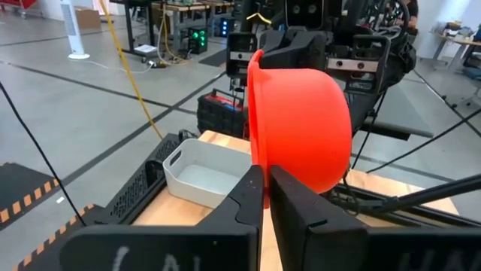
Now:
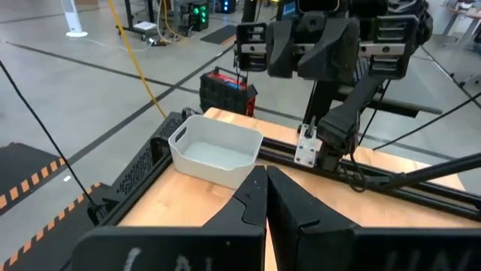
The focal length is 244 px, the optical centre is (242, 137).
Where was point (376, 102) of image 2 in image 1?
[368, 125]
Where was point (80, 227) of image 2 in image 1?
hidden
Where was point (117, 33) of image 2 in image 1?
[118, 55]
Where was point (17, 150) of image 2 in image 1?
[12, 170]
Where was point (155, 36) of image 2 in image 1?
[155, 58]
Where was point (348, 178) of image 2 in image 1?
[341, 201]
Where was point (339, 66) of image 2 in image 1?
moved
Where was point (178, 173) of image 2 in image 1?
[172, 197]
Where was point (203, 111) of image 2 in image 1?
[200, 132]
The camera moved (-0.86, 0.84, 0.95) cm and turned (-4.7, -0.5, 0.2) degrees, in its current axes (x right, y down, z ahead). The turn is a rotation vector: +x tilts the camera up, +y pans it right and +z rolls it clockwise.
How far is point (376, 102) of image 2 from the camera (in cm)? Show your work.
In image 1: (368, 125)
Lens distortion: small
Without the rotation = (368, 125) rotated by (4.7, 0.5, -0.2) degrees = (372, 104)
Shift in x = 372 - 376 = -4 px, too small to triangulate
Depth ≈ 86.8 cm
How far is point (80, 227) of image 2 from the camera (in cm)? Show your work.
In image 1: hidden, so can't triangulate
Depth ≈ 129.0 cm
